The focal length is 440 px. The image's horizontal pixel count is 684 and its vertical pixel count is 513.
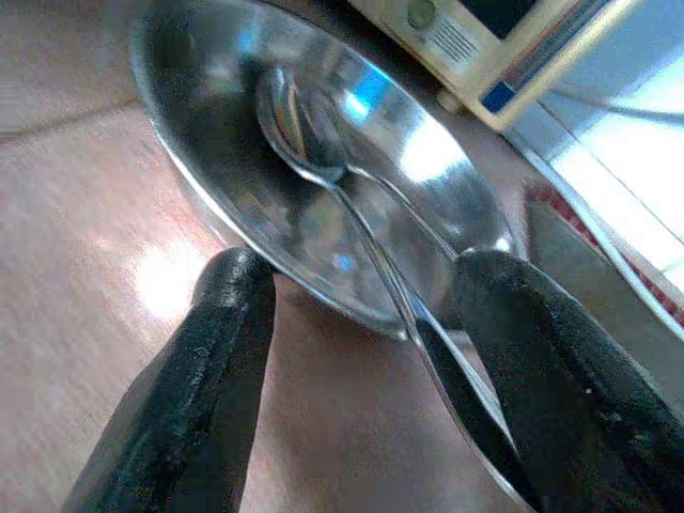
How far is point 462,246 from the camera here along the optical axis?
0.672 ft

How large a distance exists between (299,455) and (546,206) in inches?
14.28

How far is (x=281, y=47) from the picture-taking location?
184mm

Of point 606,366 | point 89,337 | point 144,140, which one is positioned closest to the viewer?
point 606,366

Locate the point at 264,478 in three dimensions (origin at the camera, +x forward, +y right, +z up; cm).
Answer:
(10.2, -1.9, -5.3)

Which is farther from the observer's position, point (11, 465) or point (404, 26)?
point (404, 26)

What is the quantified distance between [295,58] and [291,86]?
0.01 meters

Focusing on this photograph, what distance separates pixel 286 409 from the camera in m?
0.12

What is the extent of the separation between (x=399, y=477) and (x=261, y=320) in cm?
7.2

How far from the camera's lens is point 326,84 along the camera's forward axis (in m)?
0.20

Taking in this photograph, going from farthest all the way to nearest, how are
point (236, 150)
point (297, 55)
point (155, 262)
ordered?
point (297, 55) → point (236, 150) → point (155, 262)

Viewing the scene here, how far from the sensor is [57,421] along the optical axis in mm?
86

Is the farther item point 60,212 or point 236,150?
point 236,150

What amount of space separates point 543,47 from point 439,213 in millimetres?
155

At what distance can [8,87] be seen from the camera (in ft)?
0.40

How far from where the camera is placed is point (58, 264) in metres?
0.10

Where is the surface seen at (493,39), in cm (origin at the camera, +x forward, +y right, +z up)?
(28.0, 9.8, 14.4)

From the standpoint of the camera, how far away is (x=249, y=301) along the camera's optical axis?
8.2cm

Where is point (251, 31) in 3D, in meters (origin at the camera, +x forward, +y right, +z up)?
(0.170, -0.037, 0.091)

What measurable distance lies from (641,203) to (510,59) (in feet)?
0.93

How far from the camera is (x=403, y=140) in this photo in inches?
8.70

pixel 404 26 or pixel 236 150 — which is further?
pixel 404 26

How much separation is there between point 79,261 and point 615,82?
47.7 centimetres
